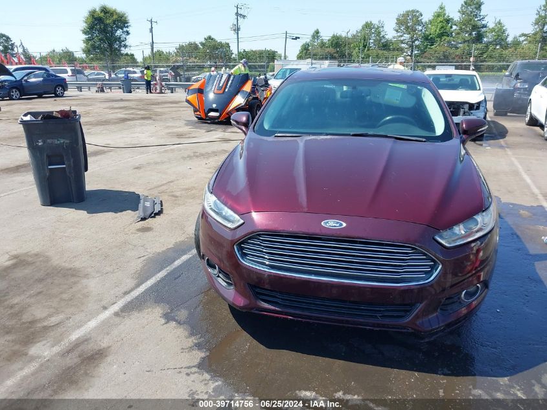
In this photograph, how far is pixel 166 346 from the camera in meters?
2.93

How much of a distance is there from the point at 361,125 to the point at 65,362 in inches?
113

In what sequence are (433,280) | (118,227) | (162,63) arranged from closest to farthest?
(433,280), (118,227), (162,63)

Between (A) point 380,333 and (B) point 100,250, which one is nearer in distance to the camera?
(A) point 380,333

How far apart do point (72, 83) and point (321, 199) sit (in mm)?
35600

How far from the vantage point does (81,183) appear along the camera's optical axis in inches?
226

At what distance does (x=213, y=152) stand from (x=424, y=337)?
709 centimetres

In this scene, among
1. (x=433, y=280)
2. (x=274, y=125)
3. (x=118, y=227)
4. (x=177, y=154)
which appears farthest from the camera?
(x=177, y=154)

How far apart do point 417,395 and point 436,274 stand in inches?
27.8

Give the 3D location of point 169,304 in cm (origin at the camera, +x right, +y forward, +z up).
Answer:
(-81, 345, -78)

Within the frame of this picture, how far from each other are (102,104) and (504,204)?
17927 millimetres

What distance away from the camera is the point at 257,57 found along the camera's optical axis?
48.7 meters

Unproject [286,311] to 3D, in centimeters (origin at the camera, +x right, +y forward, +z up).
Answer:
(8, 264, -64)

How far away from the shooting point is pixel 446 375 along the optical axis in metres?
2.67

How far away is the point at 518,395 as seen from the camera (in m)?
2.50

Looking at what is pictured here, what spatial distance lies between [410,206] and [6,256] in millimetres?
3816

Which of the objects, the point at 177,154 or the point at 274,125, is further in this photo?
the point at 177,154

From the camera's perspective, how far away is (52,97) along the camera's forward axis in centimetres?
2348

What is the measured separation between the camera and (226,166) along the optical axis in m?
3.33

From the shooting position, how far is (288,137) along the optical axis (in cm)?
363

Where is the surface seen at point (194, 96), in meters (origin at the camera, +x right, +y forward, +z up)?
(-2.35, 13.12, 3.24)

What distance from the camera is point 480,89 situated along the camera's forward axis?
11582 mm

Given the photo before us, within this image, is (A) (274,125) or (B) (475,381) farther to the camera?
(A) (274,125)
